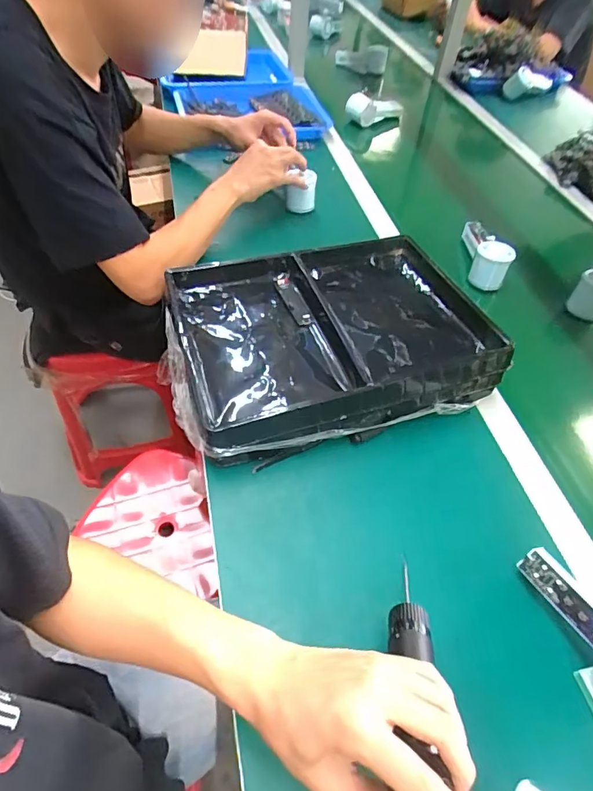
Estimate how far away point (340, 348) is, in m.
0.566
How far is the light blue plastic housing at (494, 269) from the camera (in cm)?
74.3
